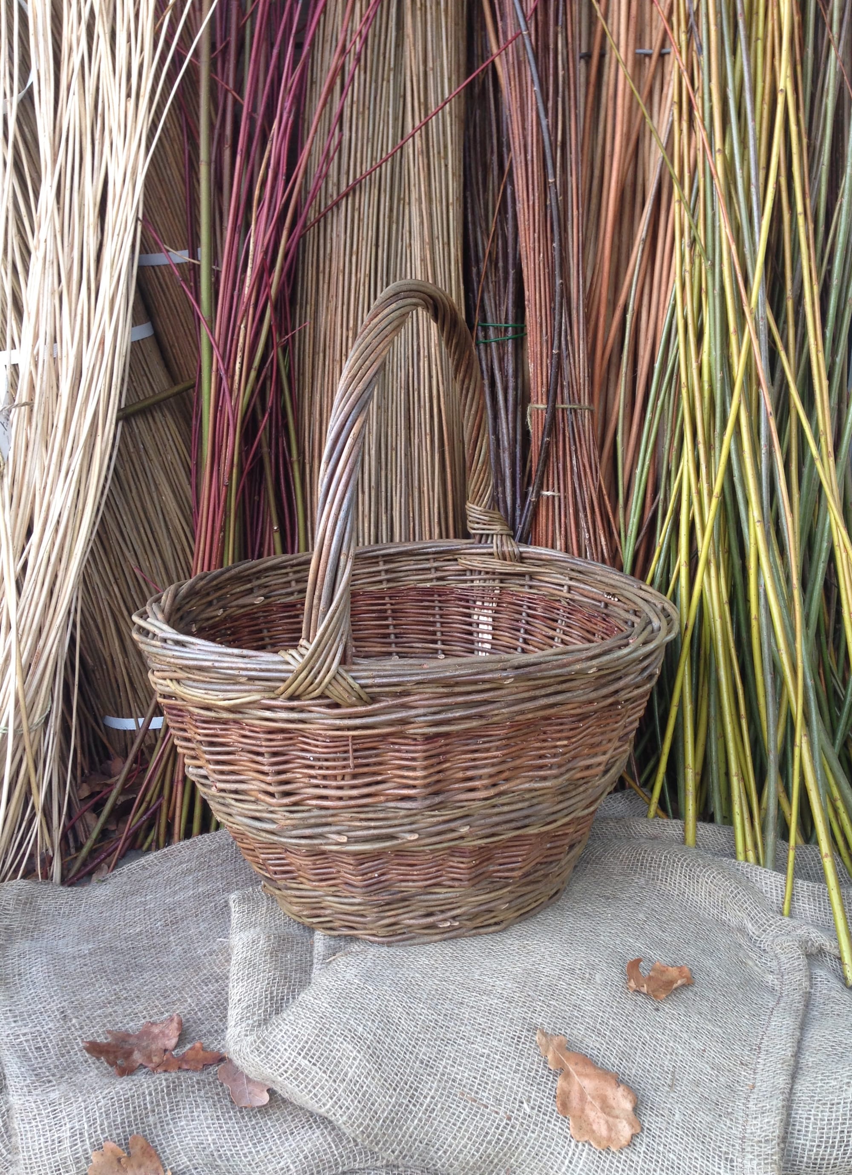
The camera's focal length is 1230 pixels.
- Distance, the basket rim near 401,671 to the woven willow basket near 407,696?
- 0.021m
- For the basket handle near 346,475 and point 665,426, which is farther from the camera?
1: the basket handle near 346,475 2: point 665,426
- 2: point 665,426
- How far from the camera would you say the woven willow basket near 407,696 is?
1: 1.987m 2: 0.904m 3: 1.340m 4: 2.945m
- 2: 0.904m
- Work out how far the basket handle near 346,475 is from point 661,464.
1: 1.050m 2: 0.485m
- 2: 0.485m
